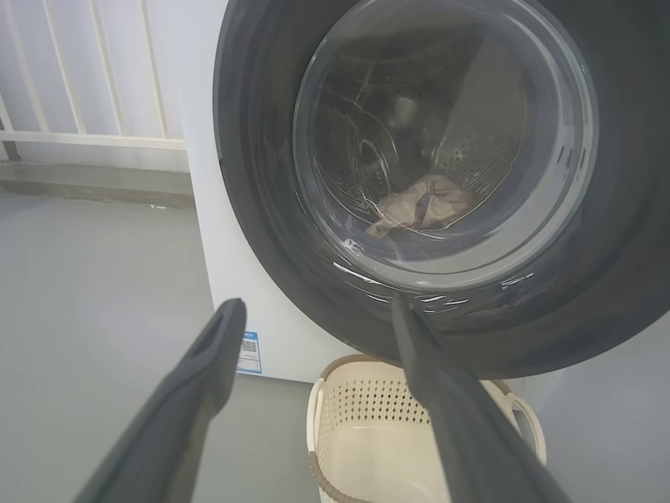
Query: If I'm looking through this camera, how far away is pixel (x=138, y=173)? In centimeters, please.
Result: 139.7 cm
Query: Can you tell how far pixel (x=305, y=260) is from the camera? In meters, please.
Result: 0.476 m
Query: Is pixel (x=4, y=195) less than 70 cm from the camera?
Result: no
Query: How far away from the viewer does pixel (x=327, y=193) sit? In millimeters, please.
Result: 474 mm
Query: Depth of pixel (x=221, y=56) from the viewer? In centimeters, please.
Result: 35.5 cm
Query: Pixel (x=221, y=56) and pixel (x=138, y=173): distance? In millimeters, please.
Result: 1254 mm
